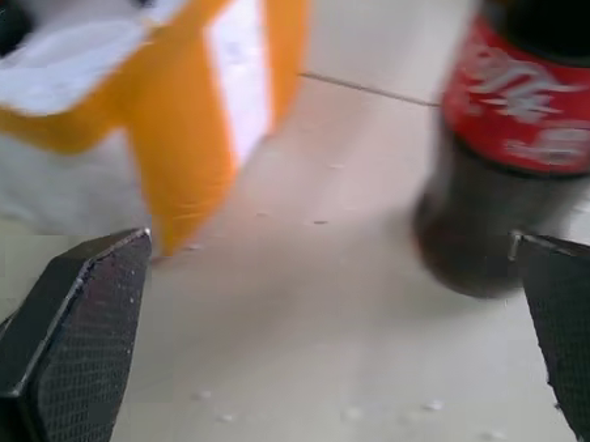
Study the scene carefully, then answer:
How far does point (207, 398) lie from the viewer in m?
0.177

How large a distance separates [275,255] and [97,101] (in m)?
0.097

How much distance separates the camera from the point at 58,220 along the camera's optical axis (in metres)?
0.193

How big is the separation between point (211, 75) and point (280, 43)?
56 millimetres

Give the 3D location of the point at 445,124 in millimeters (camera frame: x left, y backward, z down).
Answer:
(-46, -161, -29)

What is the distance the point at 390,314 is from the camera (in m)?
0.194

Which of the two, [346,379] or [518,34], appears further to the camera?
[346,379]

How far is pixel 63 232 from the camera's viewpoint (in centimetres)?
20.4

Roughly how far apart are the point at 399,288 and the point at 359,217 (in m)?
0.035

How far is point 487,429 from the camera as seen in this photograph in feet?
0.547

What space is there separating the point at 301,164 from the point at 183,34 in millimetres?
90

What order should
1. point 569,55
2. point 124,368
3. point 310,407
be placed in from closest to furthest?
point 124,368 < point 569,55 < point 310,407

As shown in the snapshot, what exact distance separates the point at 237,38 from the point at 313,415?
0.137 metres

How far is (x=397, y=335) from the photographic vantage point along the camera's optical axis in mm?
189

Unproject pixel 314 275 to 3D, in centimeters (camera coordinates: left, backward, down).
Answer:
(-0.7, -20.3, 2.1)

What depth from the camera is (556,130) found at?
0.137 meters

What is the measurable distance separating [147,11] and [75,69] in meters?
0.031

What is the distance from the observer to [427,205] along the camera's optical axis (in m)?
0.201

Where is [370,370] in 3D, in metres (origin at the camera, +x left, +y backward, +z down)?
(-0.026, -0.182, 0.052)

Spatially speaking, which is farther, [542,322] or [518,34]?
[518,34]

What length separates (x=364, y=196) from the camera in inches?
8.75

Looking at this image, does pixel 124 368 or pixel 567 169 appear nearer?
pixel 124 368

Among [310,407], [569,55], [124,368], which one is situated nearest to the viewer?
[124,368]
